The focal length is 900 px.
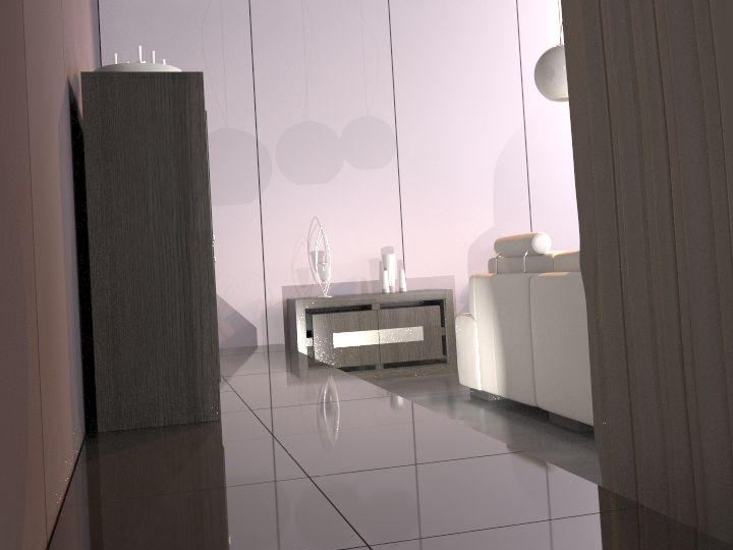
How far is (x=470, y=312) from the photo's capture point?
4823 mm

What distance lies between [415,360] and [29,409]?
466 centimetres

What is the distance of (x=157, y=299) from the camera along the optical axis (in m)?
2.74

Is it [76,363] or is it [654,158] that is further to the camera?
[76,363]

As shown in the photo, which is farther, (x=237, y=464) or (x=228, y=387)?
(x=228, y=387)

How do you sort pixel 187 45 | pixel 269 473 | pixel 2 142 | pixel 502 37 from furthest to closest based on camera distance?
pixel 502 37
pixel 187 45
pixel 269 473
pixel 2 142

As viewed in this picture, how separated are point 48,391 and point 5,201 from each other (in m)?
0.57

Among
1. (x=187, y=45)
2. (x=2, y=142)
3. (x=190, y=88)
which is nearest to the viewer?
(x=2, y=142)

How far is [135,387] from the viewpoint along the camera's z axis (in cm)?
273

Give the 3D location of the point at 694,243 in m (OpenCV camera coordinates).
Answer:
(0.60, -0.06, 1.62)

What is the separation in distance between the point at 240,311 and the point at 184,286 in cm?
340

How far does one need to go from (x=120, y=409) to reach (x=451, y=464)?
3.84ft

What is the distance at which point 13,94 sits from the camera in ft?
4.62

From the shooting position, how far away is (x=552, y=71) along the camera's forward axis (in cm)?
459

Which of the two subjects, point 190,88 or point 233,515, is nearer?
point 233,515

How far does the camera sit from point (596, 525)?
1.49 m

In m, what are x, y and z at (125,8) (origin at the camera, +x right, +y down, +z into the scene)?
(-1.60, -1.77, 5.96)

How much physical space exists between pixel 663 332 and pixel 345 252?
4.64m

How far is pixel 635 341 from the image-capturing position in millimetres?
1840

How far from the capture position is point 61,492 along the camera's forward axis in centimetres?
190

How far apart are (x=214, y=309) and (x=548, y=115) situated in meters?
4.52

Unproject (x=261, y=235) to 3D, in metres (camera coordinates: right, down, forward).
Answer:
(-0.72, -0.27, 6.18)

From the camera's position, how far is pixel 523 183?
262 inches
